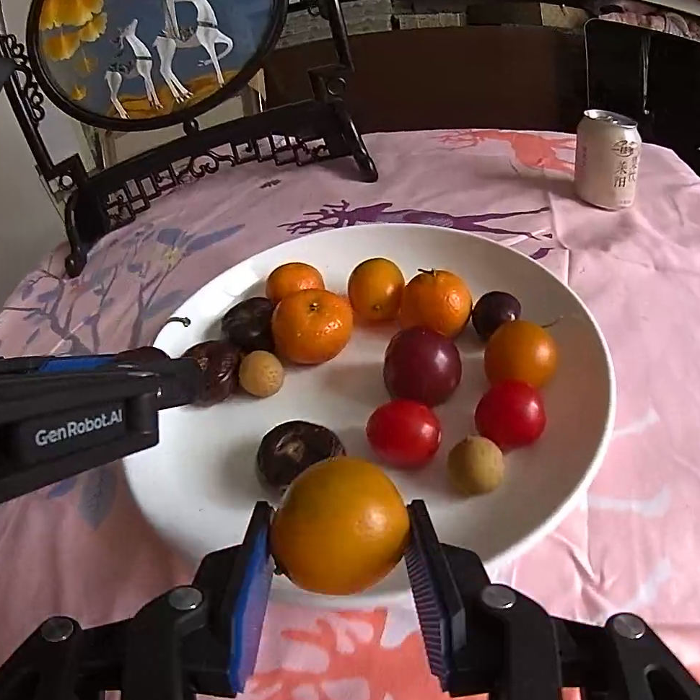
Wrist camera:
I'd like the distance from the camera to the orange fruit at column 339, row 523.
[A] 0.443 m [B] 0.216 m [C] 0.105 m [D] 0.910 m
C
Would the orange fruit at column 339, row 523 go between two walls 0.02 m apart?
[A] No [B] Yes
A
